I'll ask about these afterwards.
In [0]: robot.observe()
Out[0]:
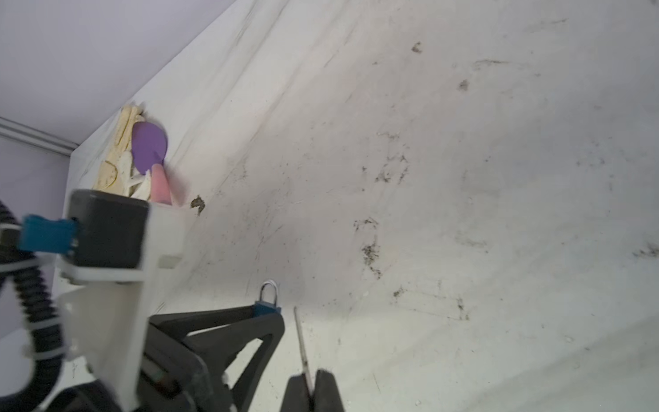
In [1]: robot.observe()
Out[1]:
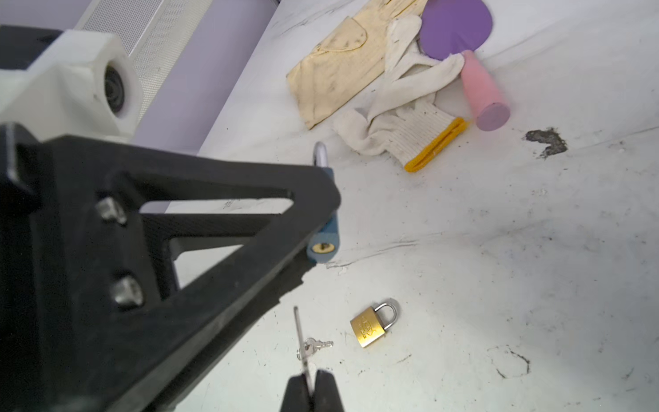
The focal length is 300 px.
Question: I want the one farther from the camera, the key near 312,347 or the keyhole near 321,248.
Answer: The key.

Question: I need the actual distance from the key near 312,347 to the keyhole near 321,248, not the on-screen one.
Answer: 21.5 centimeters.

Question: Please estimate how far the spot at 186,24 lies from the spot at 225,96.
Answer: 20.8 centimeters.

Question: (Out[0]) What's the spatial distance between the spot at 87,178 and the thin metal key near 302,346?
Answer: 65.2 centimeters.

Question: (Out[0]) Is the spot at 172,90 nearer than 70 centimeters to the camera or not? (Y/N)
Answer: Y.

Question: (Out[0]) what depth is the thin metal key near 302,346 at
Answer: 26.0 centimeters.

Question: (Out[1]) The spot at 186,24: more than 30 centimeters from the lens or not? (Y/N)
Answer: Y.

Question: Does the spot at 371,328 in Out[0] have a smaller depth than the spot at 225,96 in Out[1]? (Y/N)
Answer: Y.

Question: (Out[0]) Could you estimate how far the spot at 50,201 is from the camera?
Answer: 68.1 centimeters.

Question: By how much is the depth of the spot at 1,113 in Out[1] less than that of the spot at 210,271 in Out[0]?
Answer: 25.7 centimeters.

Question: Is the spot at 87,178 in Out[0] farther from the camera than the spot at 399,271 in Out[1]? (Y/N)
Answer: Y.

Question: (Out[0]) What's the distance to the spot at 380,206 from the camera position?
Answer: 25.3 centimeters.

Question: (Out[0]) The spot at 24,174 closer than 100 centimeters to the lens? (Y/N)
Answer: Y.

